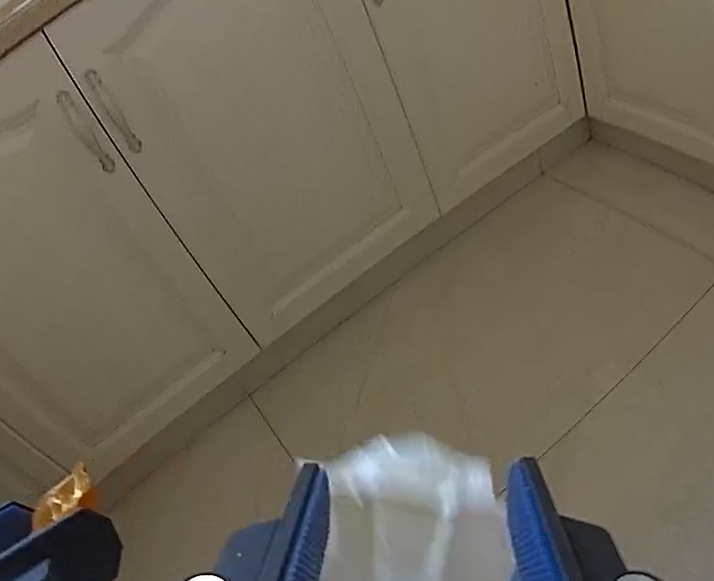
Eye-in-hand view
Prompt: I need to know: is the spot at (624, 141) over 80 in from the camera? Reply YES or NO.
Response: NO

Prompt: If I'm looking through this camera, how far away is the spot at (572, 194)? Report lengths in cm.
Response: 118.5 cm

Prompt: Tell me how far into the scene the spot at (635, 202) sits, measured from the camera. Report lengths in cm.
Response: 110.2 cm

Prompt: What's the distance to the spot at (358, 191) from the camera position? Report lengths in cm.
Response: 102.1 cm

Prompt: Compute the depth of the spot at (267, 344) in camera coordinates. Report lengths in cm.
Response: 107.5 cm

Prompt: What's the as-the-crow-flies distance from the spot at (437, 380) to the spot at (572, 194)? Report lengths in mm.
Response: 522 mm

